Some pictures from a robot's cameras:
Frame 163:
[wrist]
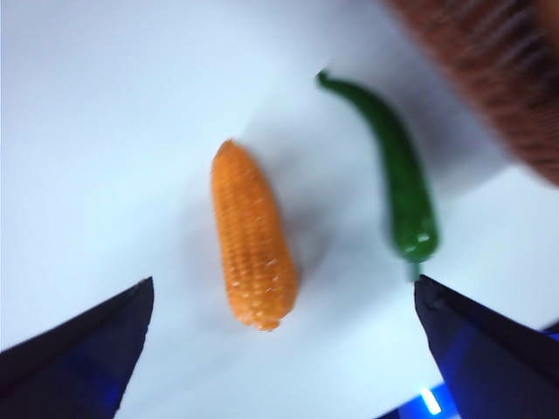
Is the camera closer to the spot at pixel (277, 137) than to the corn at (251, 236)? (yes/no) no
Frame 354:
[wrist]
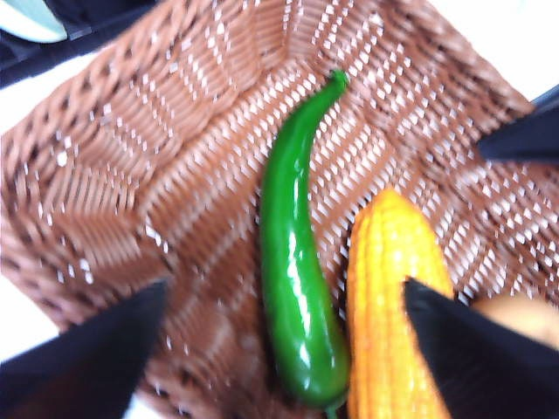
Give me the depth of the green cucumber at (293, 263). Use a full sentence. In camera coordinates, the green cucumber at (293, 263) has a depth of 19.9 cm.
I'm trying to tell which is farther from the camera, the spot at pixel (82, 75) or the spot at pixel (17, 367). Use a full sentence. Ranking the spot at pixel (82, 75) and the spot at pixel (17, 367) by depth, the farther comes out as the spot at pixel (82, 75).
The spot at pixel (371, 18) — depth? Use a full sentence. The estimated depth of the spot at pixel (371, 18) from the camera is 22.4 cm.
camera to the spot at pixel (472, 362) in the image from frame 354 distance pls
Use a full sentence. The depth of the spot at pixel (472, 362) in the image from frame 354 is 7.8 cm.
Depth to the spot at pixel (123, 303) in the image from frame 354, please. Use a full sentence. The z-distance from the camera to the spot at pixel (123, 303) in the image from frame 354 is 9.4 cm.
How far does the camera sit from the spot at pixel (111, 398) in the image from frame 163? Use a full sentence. The spot at pixel (111, 398) in the image from frame 163 is at a depth of 7.4 cm.
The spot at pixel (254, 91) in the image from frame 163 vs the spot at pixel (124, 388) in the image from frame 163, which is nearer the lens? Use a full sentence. Between the spot at pixel (254, 91) in the image from frame 163 and the spot at pixel (124, 388) in the image from frame 163, the one more in the foreground is the spot at pixel (124, 388) in the image from frame 163.
